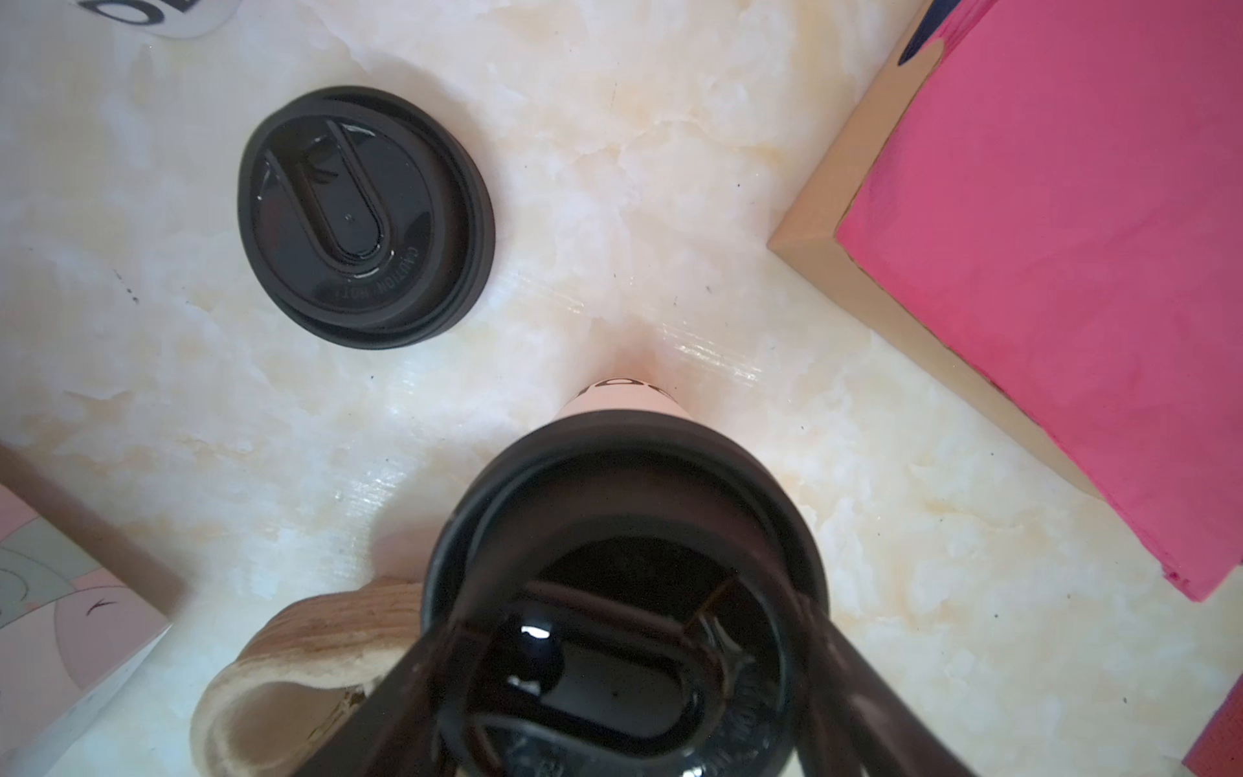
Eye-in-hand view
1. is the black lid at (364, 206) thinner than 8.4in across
Yes
